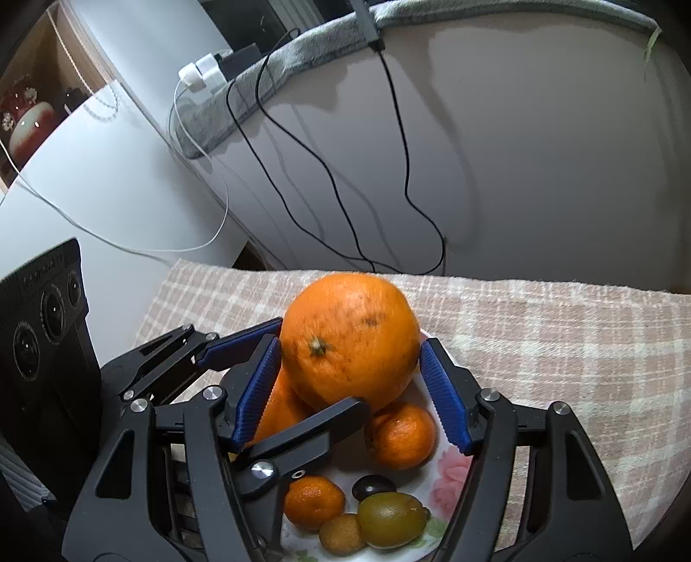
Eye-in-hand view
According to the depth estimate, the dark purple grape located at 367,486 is 10.8 centimeters from the camera.
